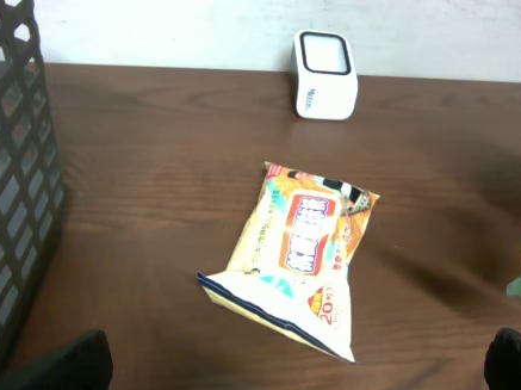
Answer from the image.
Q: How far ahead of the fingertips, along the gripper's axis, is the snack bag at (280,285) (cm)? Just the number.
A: 19.8
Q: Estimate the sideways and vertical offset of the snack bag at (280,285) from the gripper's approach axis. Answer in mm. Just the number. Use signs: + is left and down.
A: (+10, +126)
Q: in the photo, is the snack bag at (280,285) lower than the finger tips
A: no
